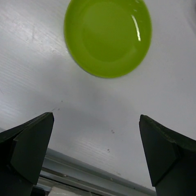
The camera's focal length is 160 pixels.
1. Test item: indicate whether the lime green round plate seen at 108,37 is located left or right of the gripper.
right
2. If the hand keeps moving straight where it points, how far until the fingertips are level with the lime green round plate seen at 108,37? I need it in m. A rough figure will do. Number only.
0.18
